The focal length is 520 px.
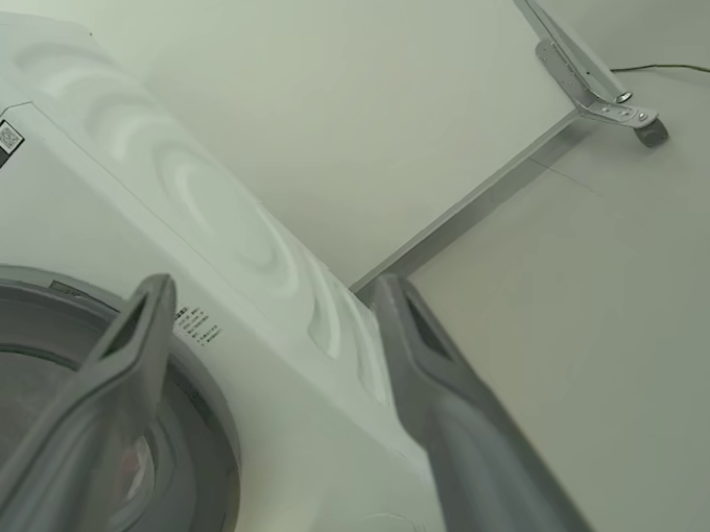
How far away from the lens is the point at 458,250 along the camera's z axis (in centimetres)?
118.6

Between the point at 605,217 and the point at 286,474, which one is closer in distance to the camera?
the point at 286,474

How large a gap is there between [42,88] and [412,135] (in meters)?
0.751

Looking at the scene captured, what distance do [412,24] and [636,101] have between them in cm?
48.8

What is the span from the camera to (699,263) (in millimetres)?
748

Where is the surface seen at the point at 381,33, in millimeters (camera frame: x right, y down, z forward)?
(46, -435, 996)

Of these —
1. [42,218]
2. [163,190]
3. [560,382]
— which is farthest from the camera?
[560,382]

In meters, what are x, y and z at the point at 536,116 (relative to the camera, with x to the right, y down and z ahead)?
(0.354, -0.298, 1.112)

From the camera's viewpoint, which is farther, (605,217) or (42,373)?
(605,217)

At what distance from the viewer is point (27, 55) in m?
0.485

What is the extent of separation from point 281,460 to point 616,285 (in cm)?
55.3

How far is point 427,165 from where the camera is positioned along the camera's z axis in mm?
1111

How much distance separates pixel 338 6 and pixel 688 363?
78.3 cm

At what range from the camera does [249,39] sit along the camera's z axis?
95.8 cm

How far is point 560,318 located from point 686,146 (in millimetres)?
374

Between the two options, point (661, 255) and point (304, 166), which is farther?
point (304, 166)

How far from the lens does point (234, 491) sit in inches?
20.43

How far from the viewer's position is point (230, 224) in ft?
2.214

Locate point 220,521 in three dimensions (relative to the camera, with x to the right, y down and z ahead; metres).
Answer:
(-0.144, 0.280, 0.531)

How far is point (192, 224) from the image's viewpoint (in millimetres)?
552

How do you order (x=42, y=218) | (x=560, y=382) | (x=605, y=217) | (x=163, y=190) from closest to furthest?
1. (x=42, y=218)
2. (x=163, y=190)
3. (x=560, y=382)
4. (x=605, y=217)

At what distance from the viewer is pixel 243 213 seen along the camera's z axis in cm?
79.1

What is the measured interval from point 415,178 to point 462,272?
217 mm
